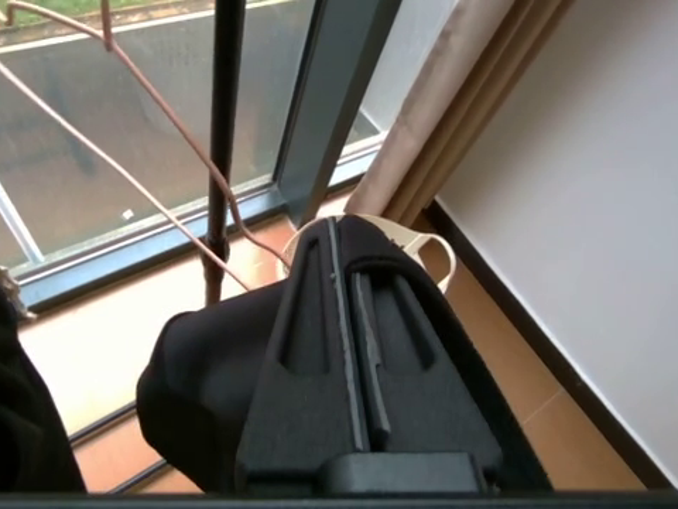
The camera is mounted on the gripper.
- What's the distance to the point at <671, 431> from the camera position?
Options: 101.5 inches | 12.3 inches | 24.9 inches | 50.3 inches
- 50.3 inches
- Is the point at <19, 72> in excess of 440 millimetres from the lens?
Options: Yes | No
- Yes
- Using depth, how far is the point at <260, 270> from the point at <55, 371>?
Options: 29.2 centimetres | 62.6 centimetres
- 62.6 centimetres
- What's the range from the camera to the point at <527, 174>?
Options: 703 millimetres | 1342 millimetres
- 1342 millimetres
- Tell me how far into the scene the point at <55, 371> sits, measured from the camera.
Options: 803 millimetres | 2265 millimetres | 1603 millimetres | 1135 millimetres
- 1135 millimetres
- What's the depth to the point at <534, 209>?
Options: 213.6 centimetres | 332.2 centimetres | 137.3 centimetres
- 137.3 centimetres
